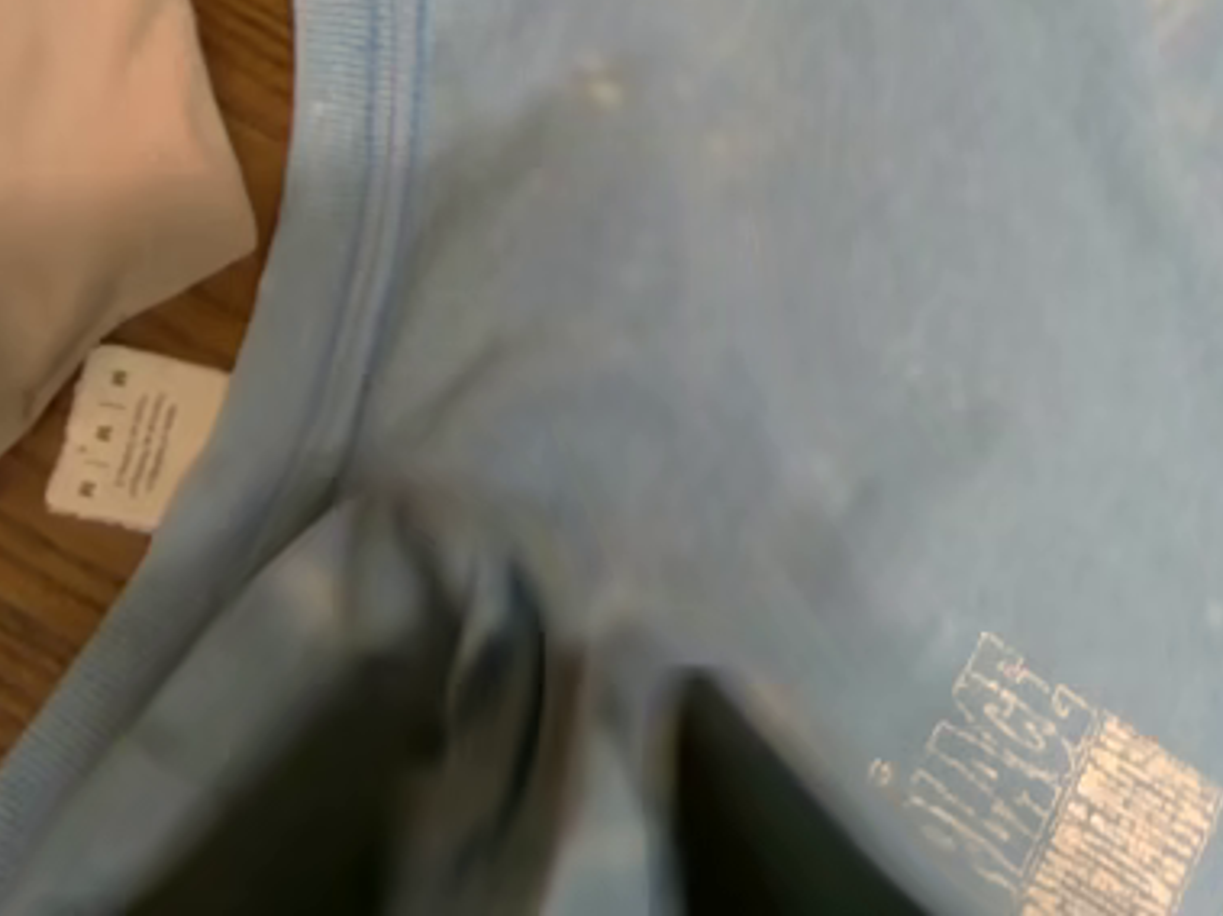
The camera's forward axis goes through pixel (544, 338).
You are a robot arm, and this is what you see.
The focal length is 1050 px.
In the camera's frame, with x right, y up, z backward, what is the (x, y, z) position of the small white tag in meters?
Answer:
-0.062, -0.009, -0.164
